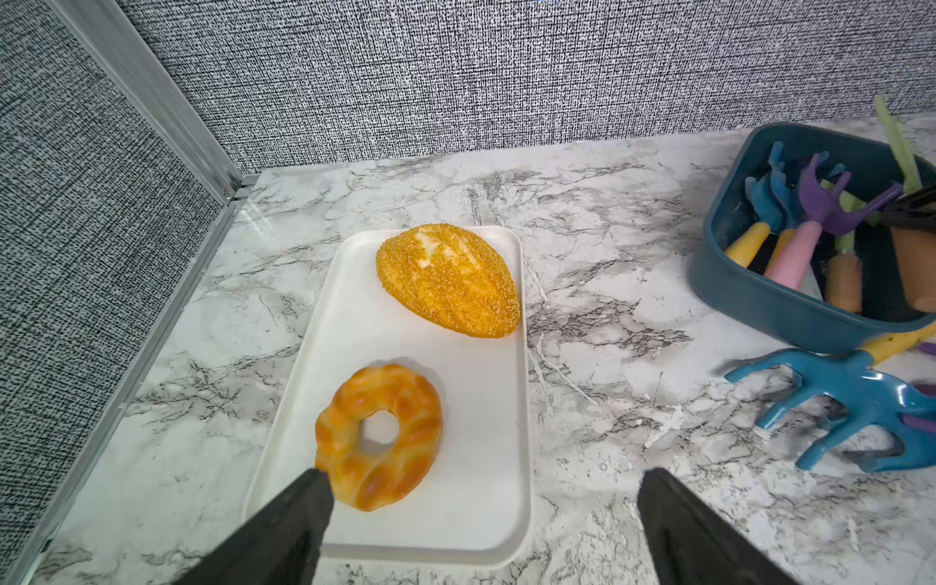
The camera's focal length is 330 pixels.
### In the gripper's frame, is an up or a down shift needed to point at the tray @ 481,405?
You'd move down.

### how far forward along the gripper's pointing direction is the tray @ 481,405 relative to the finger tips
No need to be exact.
Estimated 0.15 metres.

